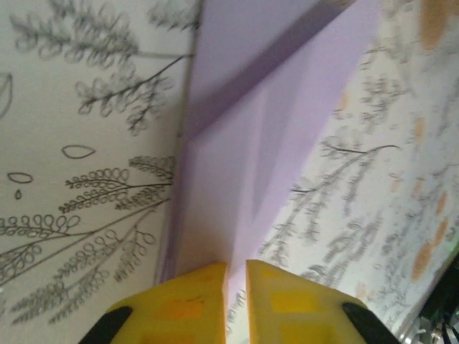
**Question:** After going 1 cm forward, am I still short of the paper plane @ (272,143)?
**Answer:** Yes.

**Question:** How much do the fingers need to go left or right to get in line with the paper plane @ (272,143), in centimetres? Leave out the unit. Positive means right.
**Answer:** +1.2

